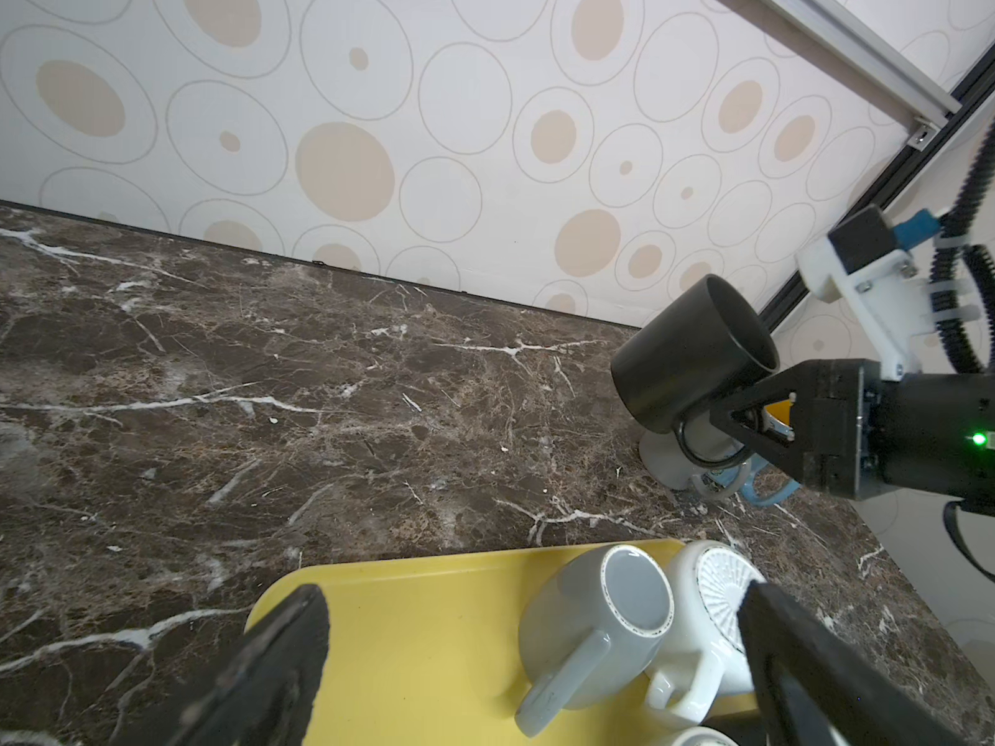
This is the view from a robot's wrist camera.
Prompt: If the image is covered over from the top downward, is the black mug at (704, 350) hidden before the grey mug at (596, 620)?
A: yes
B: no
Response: A: yes

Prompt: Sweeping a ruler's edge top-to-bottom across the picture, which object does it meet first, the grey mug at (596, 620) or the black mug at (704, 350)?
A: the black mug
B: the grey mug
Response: A: the black mug

